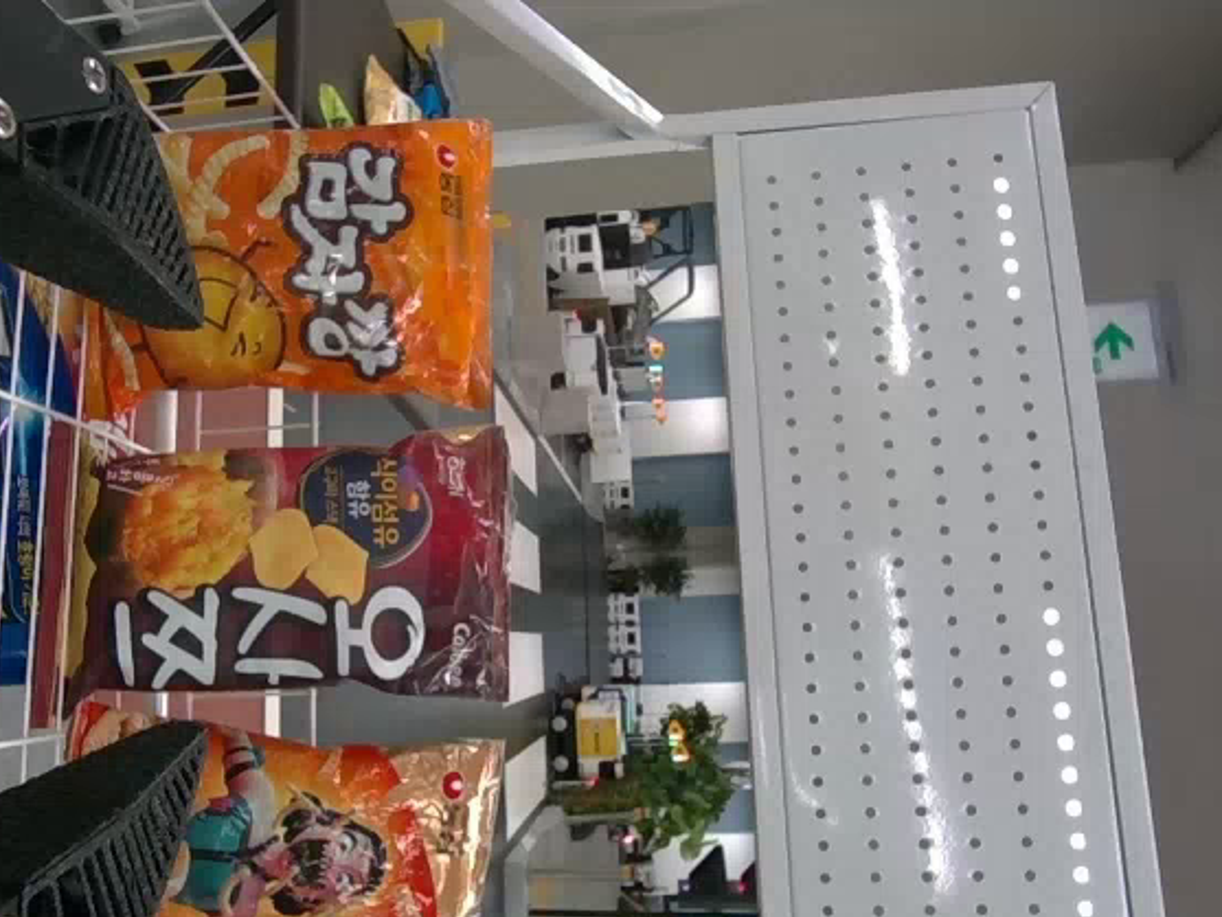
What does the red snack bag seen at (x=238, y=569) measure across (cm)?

Around 12.2 cm across.

